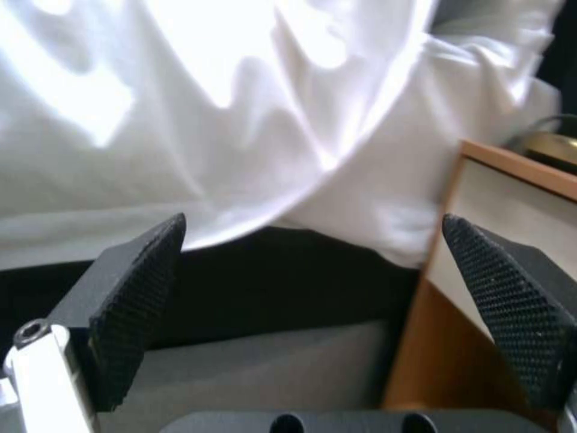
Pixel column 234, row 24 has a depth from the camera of 25.1 cm.
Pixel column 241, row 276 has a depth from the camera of 37.7 cm.
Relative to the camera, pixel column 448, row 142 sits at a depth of 42.2 cm.
